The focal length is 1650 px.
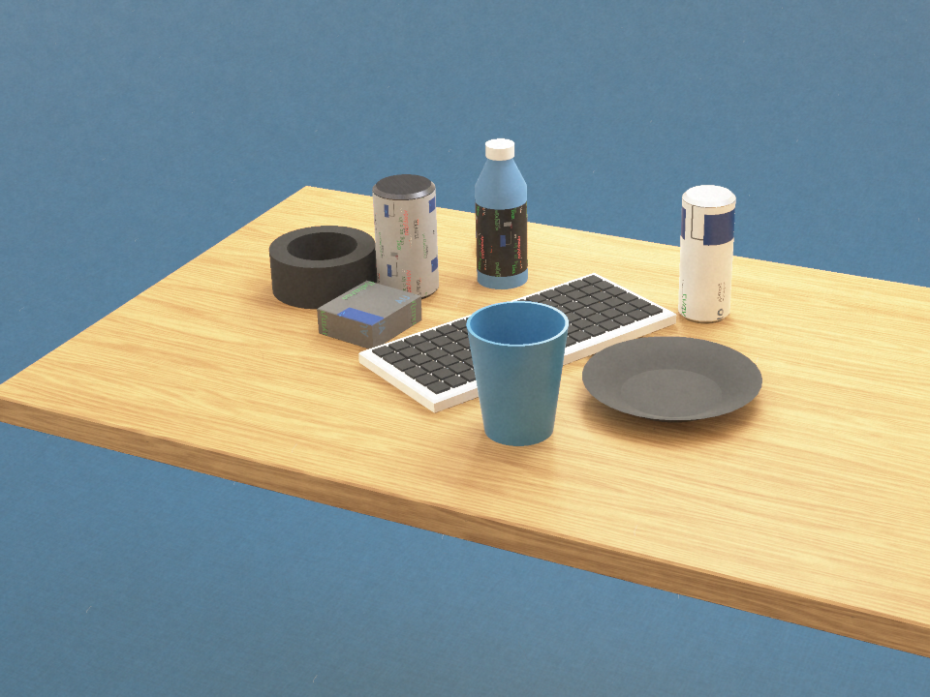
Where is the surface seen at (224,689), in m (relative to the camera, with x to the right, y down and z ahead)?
(-0.311, 0.441, 2.129)

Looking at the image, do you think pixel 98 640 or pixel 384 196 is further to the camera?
pixel 98 640

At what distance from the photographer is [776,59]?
4.464 meters

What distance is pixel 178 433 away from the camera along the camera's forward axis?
59.58 inches

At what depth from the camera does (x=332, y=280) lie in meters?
1.727

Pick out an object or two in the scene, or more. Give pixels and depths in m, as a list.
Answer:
- can [406,233]: 1.712 m
- plate [671,378]: 1.573 m

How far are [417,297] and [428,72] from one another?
2842 millimetres

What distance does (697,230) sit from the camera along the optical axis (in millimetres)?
1638

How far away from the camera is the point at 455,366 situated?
158.0 centimetres

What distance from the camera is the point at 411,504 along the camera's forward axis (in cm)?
140.5

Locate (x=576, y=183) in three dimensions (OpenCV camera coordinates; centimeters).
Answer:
(25.0, -37.0, 368.7)

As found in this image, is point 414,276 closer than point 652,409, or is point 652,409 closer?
point 652,409

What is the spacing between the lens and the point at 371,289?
1.712m

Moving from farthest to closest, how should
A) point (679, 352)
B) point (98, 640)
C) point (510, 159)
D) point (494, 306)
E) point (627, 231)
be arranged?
point (627, 231), point (98, 640), point (510, 159), point (679, 352), point (494, 306)

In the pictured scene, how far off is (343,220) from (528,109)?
7.395 feet

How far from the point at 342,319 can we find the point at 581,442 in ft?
1.027

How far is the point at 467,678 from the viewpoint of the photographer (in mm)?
2137

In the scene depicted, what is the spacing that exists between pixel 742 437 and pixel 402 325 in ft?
1.269
